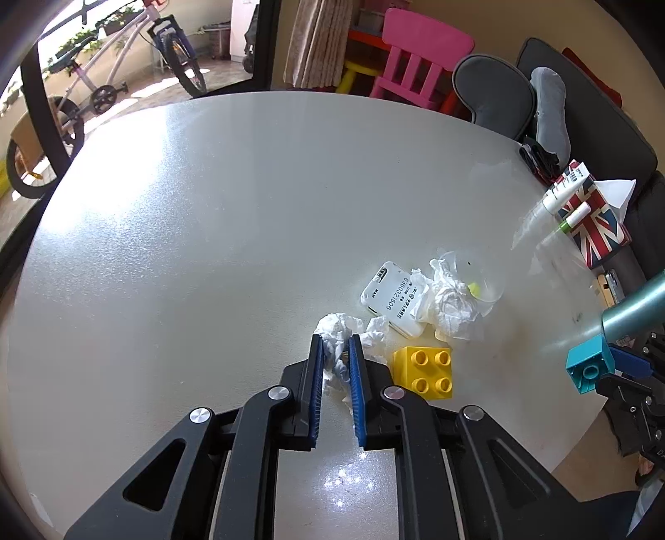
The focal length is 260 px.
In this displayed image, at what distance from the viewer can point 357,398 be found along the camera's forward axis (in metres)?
0.080

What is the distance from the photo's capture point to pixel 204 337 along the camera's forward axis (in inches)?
5.39

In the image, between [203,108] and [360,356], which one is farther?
[203,108]

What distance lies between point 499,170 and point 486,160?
0.026 metres

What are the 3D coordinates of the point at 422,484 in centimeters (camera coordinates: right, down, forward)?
(2.0, 4.6, 4.2)

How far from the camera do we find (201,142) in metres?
0.216

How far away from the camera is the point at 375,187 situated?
223 mm

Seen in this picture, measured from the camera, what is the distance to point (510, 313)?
18.8 cm

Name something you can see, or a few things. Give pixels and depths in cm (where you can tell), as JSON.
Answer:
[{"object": "yellow brick", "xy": [424, 372], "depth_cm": 13.2}, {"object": "crumpled white tissue", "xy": [339, 332], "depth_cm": 12.0}, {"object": "grey table", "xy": [208, 249], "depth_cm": 16.3}, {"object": "clear lid", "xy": [478, 278]}]

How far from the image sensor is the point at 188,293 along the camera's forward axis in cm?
14.7

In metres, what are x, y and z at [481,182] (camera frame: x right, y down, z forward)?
(0.188, -0.128, 0.274)

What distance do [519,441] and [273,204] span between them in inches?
11.01

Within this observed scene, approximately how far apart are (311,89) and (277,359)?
1352 mm

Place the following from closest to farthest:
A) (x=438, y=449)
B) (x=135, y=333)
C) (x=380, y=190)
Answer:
(x=438, y=449) < (x=135, y=333) < (x=380, y=190)

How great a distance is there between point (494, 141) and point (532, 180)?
0.106m

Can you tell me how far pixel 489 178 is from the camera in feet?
0.938

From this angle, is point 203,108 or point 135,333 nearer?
point 135,333

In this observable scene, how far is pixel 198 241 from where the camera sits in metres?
0.165
